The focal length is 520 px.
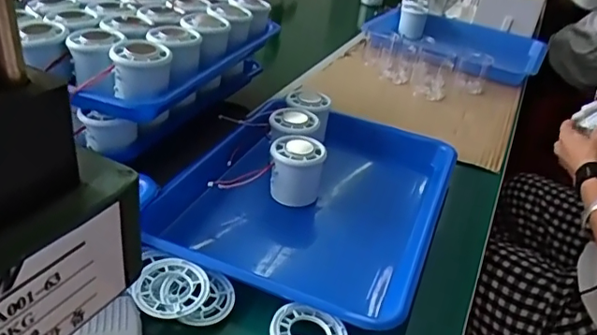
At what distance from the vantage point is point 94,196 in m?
0.128

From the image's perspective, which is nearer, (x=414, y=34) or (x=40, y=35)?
(x=40, y=35)

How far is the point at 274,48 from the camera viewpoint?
6.036 feet

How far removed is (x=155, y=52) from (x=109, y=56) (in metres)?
0.043

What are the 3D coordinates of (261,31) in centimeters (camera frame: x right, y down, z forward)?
(-5.0, -18.3, 70.4)

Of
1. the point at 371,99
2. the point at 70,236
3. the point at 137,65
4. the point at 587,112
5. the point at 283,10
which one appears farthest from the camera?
the point at 283,10

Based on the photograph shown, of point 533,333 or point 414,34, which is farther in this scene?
point 414,34

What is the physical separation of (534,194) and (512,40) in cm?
35.0

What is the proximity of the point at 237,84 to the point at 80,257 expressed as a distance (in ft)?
2.027

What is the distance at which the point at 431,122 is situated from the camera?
0.910m

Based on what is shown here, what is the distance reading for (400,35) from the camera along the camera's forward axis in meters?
0.996

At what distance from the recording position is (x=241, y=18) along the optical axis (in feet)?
2.095

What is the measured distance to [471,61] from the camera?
97.2 centimetres

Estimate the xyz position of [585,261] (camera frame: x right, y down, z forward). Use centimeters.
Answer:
(40.9, 13.4, 74.7)

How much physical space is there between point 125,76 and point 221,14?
0.184 m

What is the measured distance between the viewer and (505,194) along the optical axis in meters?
1.157

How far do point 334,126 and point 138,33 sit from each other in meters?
0.262

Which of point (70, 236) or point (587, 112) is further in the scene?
point (587, 112)

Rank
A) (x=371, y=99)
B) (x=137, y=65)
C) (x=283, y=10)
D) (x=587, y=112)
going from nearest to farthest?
(x=137, y=65)
(x=587, y=112)
(x=371, y=99)
(x=283, y=10)

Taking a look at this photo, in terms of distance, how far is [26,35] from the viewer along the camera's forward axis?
1.662 ft

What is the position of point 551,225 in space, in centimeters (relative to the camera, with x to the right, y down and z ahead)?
(50.9, 11.6, 105.4)

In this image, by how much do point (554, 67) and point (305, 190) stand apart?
1.436 meters

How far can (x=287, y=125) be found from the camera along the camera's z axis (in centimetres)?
58.1
